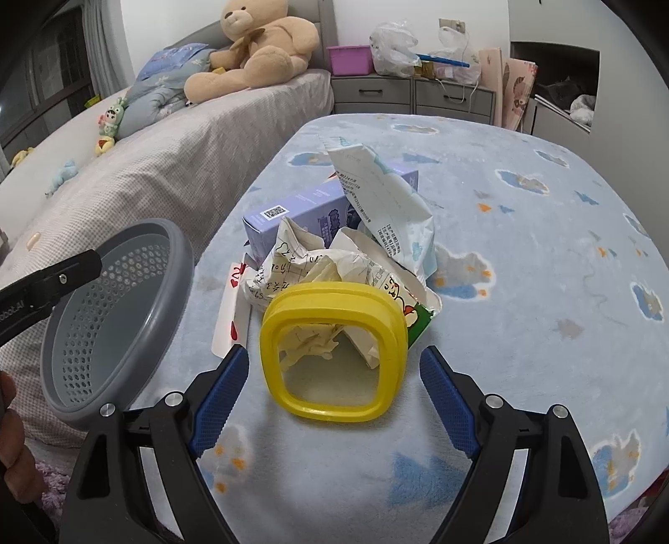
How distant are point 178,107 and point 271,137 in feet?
3.019

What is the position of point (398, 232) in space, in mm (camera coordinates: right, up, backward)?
(38, 28, -147)

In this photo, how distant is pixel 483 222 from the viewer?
217mm

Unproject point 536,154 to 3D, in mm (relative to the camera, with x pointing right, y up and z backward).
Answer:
(391, 244, -338)

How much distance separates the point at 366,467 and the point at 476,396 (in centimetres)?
7.4

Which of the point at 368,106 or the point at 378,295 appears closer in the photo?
the point at 378,295

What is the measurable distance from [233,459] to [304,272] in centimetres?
11.5

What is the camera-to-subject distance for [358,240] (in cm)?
15.8

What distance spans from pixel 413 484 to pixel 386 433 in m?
0.034

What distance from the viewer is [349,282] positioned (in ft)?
0.371

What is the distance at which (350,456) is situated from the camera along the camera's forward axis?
11.2cm

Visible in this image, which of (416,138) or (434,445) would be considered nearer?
(434,445)

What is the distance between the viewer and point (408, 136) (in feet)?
1.225

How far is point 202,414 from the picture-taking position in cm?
6.6

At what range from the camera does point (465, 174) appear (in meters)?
0.281

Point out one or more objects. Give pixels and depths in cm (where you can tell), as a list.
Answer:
- lavender box (293, 209): 15.9 cm
- torn white wrapper (389, 197): 13.9 cm
- blue cloud-print counter (523, 251): 18.9 cm
- yellow ring-shaped lid (335, 356)

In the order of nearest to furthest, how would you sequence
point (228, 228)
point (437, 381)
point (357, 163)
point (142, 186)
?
point (437, 381) < point (357, 163) < point (228, 228) < point (142, 186)

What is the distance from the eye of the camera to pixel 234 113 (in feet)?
1.843
